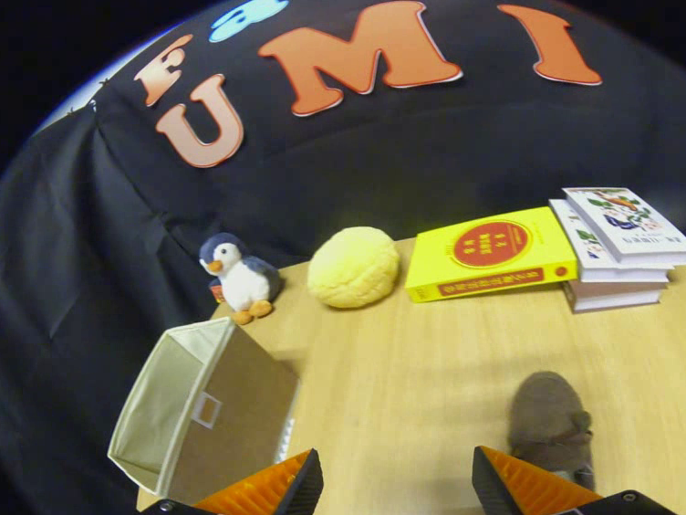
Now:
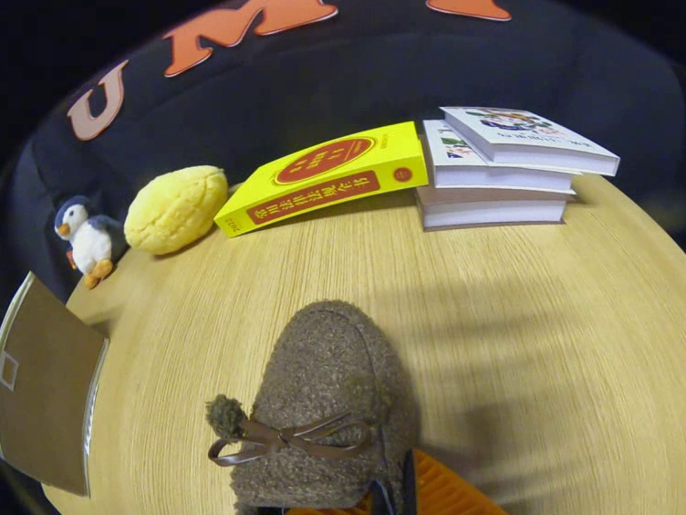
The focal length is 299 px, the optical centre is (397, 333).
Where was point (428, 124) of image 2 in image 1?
[557, 207]
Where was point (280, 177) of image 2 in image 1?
[457, 256]
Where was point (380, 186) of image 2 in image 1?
[544, 278]
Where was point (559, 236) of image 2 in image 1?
[657, 314]
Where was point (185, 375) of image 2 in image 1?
[411, 414]
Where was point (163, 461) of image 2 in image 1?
[391, 478]
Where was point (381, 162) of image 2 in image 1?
[548, 262]
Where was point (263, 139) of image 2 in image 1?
[408, 201]
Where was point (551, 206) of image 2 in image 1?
[652, 291]
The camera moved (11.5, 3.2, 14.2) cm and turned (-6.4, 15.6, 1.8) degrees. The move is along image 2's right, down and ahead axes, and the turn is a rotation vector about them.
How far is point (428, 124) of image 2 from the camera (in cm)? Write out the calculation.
Same point in image 1: (557, 207)
Lens distortion: too large to triangulate
Estimated depth ~ 34.0 cm
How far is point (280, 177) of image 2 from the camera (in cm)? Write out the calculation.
Same point in image 1: (457, 256)
Lens distortion: too large to triangulate
Estimated depth ~ 30.9 cm
